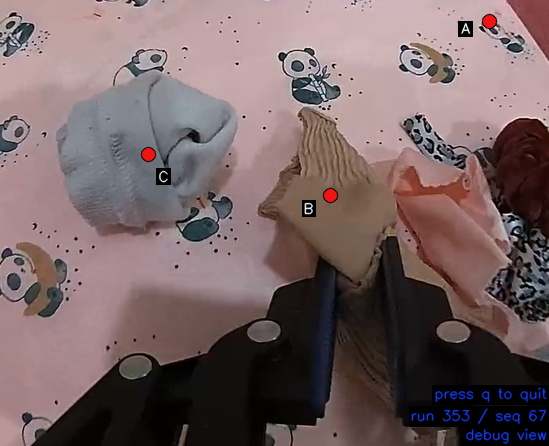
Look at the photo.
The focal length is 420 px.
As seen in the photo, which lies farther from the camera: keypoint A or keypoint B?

Keypoint A.

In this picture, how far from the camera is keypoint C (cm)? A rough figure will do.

Approx. 13 cm.

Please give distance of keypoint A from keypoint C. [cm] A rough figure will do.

Approx. 24 cm.

